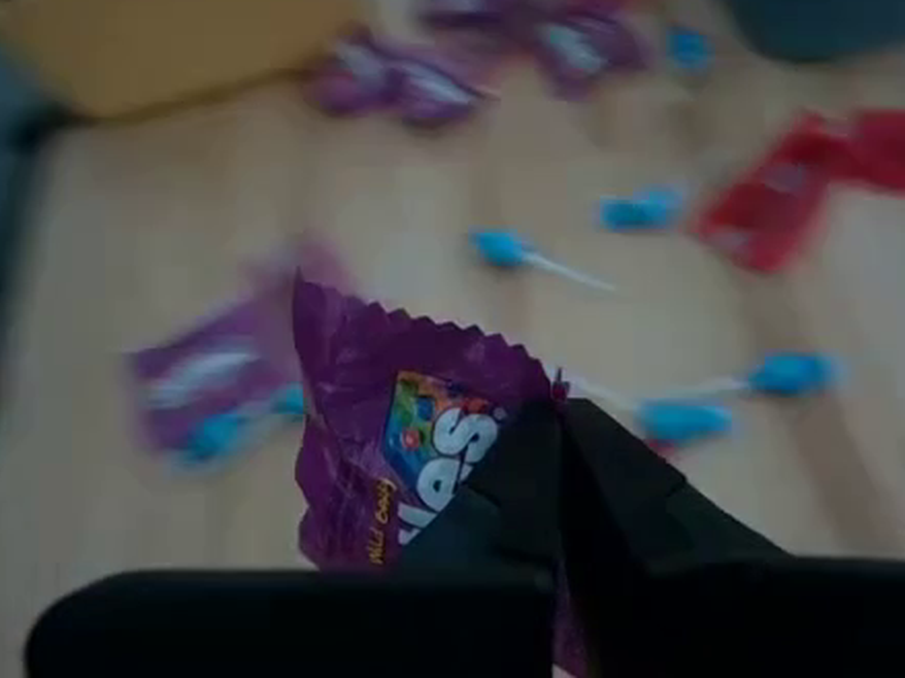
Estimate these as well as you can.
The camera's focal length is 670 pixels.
the purple packet at <355, 81> width across	65 millimeters
